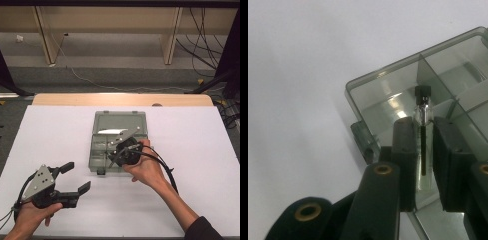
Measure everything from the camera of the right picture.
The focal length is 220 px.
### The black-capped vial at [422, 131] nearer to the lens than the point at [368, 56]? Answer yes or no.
yes

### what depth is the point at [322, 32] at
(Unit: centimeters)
25.1

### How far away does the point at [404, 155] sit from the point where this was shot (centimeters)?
7.2

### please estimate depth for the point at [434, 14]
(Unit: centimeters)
24.6

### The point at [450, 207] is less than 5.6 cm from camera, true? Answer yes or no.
no

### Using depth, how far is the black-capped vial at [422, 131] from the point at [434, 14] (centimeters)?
21.2

